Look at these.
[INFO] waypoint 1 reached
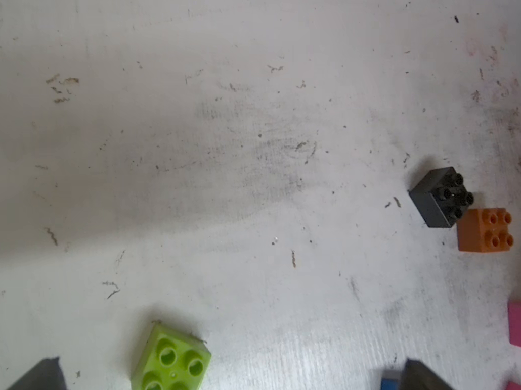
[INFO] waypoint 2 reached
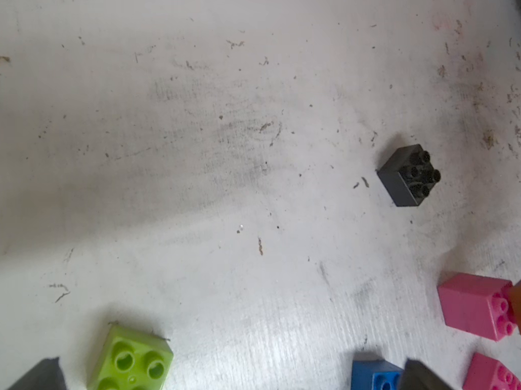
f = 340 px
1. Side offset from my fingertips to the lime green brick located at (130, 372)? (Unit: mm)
48 left
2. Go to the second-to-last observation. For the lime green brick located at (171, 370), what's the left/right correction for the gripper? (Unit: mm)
31 left
